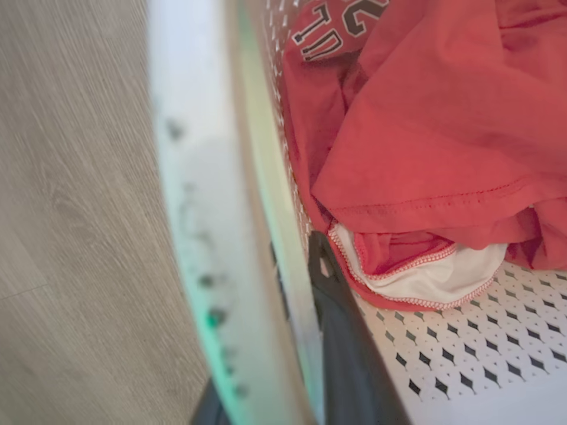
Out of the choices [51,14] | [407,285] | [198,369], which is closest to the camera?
[407,285]

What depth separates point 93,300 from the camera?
0.366 m

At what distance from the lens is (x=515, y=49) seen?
0.102m

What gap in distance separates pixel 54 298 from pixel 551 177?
48.1 cm

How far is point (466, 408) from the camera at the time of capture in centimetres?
11.5

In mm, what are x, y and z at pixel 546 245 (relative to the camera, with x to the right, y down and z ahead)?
(143, 19, 143)

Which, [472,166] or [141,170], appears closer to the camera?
[472,166]

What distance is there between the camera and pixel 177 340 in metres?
0.387

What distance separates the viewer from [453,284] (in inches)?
5.84

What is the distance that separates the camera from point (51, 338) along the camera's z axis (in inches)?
15.02

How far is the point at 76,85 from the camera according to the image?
0.982 ft

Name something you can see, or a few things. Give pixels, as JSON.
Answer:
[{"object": "white side handle", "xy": [198, 177]}]

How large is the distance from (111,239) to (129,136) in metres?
0.119

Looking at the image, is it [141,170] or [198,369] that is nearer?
[141,170]

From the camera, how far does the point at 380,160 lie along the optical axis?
12.2cm

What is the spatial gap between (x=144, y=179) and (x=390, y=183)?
0.285 m

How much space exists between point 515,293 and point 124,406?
49.9 centimetres

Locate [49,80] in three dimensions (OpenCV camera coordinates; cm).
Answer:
(-23.5, -13.3, 29.7)
